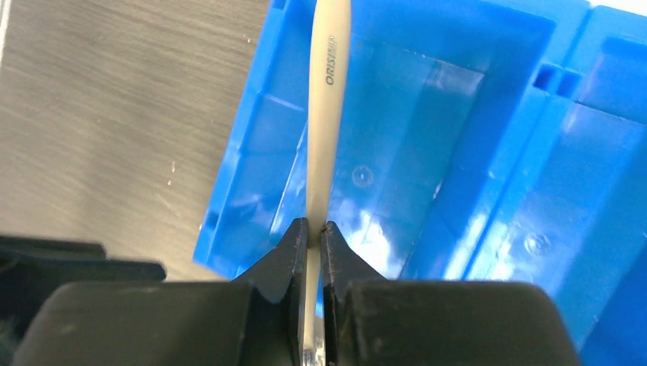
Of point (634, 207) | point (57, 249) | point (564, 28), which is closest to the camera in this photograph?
point (564, 28)

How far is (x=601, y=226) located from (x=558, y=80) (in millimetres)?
152

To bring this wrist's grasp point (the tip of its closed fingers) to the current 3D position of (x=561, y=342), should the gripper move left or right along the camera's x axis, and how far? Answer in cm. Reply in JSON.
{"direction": "right", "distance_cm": 2.5}

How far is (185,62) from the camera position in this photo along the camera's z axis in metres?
0.32

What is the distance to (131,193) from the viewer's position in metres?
0.35

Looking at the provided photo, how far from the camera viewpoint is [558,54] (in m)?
0.17

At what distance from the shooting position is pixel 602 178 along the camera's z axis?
248 mm

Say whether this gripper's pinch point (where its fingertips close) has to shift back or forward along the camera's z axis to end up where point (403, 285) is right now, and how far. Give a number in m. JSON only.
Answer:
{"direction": "back", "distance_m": 0.116}

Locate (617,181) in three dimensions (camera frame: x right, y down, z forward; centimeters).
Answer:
(22.5, -0.5, 24.6)

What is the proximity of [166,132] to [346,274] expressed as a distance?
0.992 feet

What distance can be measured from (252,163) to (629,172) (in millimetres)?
277

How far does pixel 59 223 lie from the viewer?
0.37 meters

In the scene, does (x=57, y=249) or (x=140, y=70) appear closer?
(x=57, y=249)

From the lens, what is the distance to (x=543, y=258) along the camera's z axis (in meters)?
0.26

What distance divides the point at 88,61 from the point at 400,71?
0.32 metres

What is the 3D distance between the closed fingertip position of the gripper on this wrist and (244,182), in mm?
88

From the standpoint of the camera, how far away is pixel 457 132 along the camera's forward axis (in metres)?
0.27

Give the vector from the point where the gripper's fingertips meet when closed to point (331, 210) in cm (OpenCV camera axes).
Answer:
(1.4, 0.3, 14.8)

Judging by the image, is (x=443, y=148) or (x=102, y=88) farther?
(x=102, y=88)

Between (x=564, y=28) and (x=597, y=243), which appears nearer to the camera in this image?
(x=564, y=28)

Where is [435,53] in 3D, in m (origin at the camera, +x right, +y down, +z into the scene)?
(0.091, -0.105, 0.258)

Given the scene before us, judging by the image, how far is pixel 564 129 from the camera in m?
0.25

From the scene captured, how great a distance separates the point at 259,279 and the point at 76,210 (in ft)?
1.26

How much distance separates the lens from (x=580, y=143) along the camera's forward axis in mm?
249

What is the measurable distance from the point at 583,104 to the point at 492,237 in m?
0.15

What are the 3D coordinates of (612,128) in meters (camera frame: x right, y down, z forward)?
(0.218, -0.044, 0.243)

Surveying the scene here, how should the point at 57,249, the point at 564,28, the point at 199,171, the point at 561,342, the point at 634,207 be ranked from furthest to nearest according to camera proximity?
1. the point at 199,171
2. the point at 634,207
3. the point at 57,249
4. the point at 564,28
5. the point at 561,342
